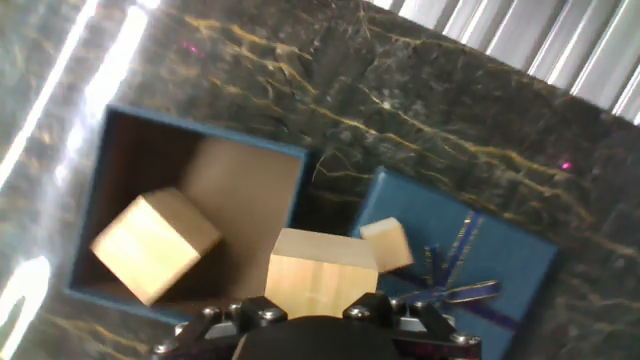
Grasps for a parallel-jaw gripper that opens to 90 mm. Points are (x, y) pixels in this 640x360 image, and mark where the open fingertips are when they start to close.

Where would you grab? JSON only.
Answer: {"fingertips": [[112, 213], [206, 281]]}

